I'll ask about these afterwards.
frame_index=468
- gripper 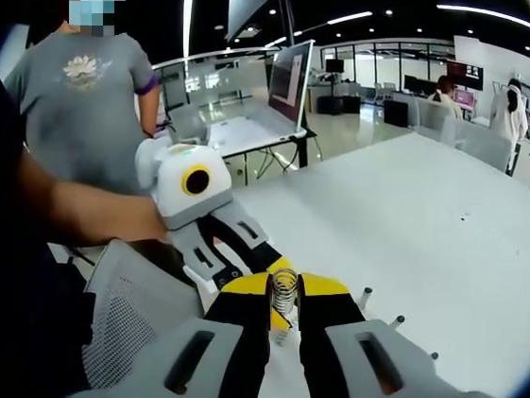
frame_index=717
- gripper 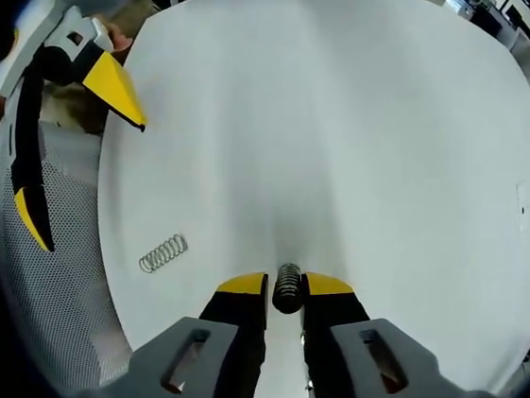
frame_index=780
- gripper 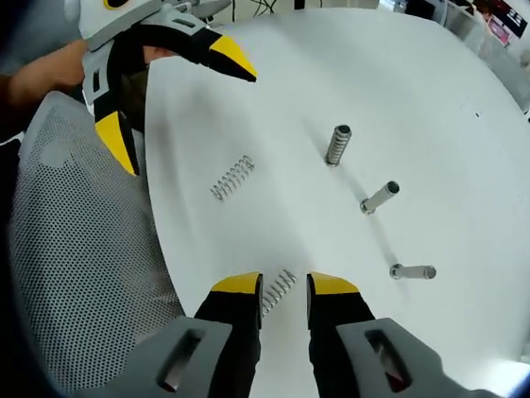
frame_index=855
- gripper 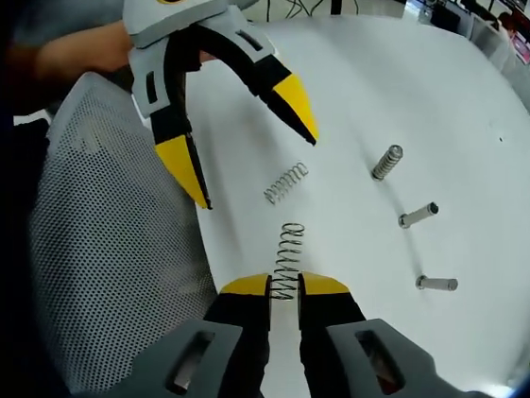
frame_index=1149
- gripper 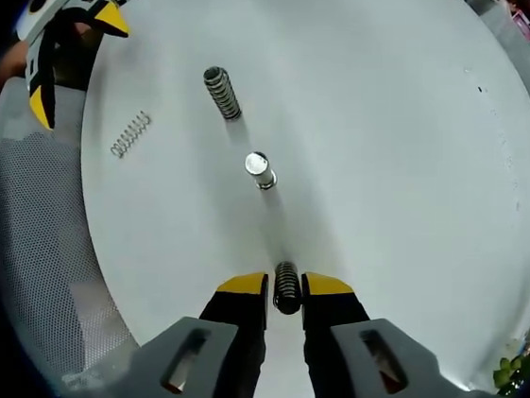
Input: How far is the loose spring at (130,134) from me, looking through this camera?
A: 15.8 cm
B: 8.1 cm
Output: A: 15.8 cm
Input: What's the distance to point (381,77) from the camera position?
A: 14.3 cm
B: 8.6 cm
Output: A: 14.3 cm
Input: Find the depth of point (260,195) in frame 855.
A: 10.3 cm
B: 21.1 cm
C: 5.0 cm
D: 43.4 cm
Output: B: 21.1 cm
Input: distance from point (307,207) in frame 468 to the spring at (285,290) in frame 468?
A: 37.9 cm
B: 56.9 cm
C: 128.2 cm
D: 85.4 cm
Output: A: 37.9 cm
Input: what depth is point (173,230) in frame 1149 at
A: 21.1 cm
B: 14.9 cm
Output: B: 14.9 cm
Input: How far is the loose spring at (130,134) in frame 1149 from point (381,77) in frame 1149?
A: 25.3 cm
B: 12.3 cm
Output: A: 25.3 cm
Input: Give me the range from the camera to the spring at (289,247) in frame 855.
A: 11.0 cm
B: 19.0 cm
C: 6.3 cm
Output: B: 19.0 cm
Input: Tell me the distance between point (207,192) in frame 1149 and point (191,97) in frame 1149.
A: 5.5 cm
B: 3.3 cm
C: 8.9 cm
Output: C: 8.9 cm
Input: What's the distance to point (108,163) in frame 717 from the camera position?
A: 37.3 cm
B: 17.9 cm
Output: B: 17.9 cm
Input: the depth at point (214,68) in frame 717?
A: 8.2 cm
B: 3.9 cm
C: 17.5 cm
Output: C: 17.5 cm
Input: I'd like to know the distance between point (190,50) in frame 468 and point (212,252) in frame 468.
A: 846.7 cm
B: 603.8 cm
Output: B: 603.8 cm
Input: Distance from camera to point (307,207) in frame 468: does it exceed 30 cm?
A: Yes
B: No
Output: A: Yes
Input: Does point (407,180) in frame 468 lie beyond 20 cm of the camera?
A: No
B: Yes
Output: B: Yes
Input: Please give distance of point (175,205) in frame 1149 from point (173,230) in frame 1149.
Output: 2.1 cm.
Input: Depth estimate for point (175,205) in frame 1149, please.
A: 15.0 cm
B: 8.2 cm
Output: A: 15.0 cm
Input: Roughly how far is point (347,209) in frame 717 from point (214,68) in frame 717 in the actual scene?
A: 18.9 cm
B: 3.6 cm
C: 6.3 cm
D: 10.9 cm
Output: A: 18.9 cm
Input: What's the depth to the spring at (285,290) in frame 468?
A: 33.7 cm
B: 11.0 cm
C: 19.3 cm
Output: B: 11.0 cm
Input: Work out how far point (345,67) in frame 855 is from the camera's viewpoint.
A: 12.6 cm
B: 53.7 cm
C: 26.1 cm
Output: C: 26.1 cm
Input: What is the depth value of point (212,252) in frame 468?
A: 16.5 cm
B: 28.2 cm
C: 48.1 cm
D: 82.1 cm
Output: A: 16.5 cm
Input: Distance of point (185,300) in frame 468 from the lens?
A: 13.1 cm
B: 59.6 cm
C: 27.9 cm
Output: C: 27.9 cm
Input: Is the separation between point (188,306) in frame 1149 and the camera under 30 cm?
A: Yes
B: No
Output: A: Yes
